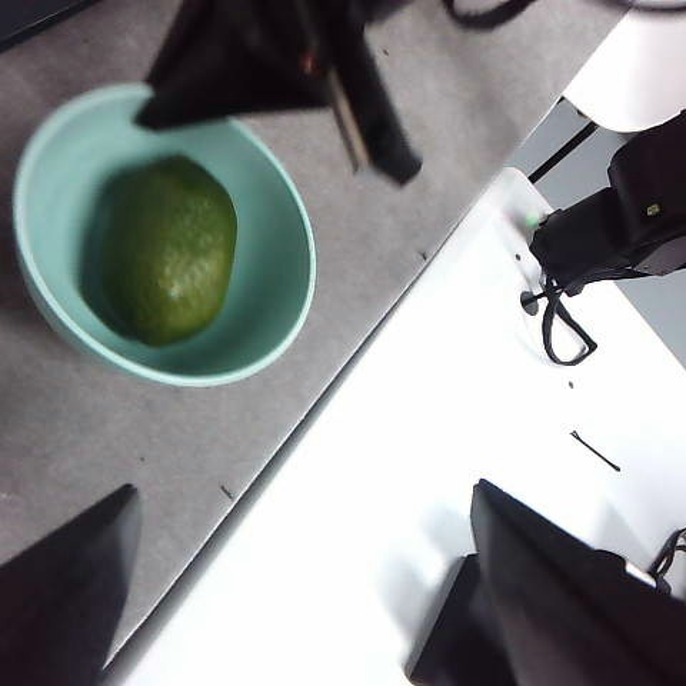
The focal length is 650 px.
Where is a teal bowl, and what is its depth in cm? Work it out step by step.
Position in the image: (89, 142)
Endpoints: (16, 181), (310, 298)
Size in pixels = √((310 − 16)² + (298 − 181)²) = 316 px
Actual size ≈ 13.0 cm
Depth = focal length × actual size / size in pixels = 650 × 13.0 / 316 = 26.7 cm
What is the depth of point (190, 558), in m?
0.30
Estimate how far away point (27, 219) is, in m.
0.24
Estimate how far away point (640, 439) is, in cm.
52.9
